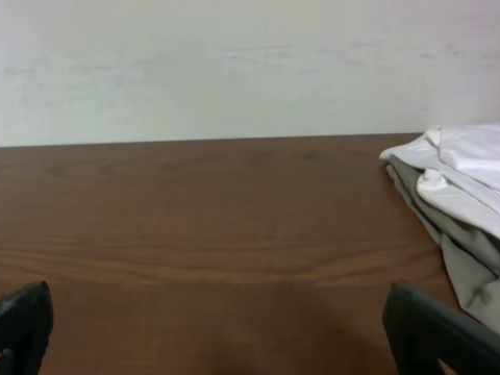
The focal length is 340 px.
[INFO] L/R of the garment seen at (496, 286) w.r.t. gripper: Right
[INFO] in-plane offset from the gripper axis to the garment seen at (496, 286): Right by 21.6 cm / down by 10.8 cm
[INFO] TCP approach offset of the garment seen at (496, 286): 13.4 cm
